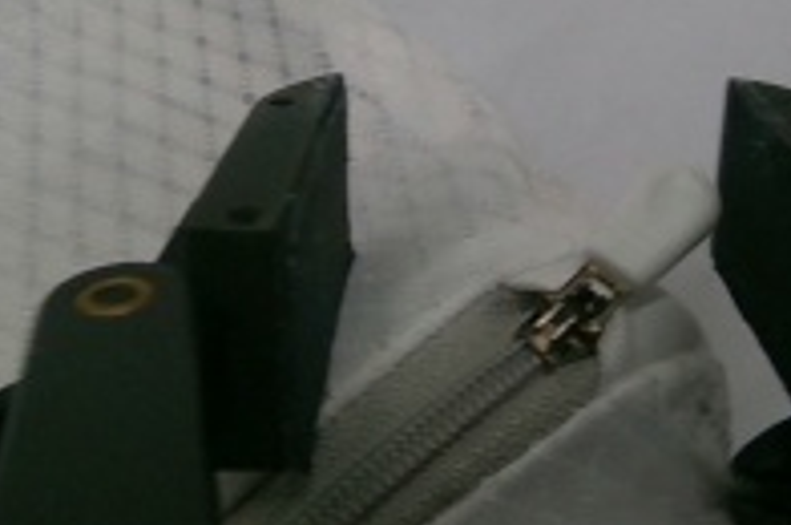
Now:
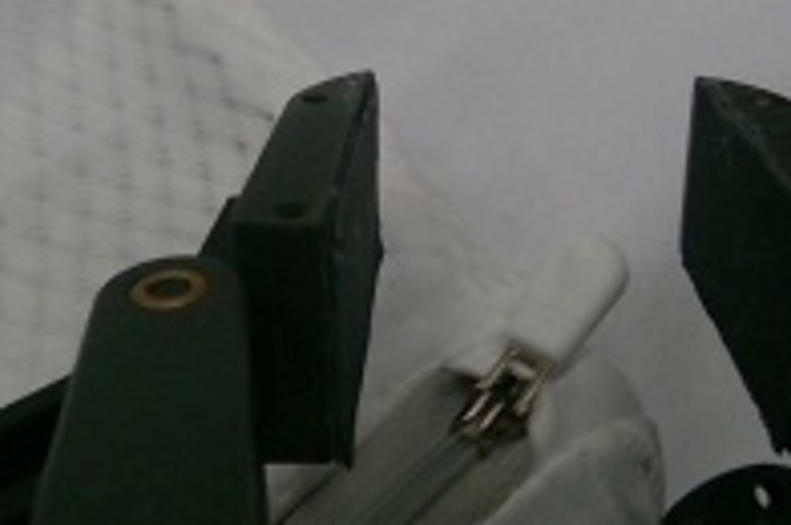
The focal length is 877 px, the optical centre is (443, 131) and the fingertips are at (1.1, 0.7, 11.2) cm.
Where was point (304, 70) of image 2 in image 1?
[352, 1]
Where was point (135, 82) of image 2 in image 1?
[177, 8]
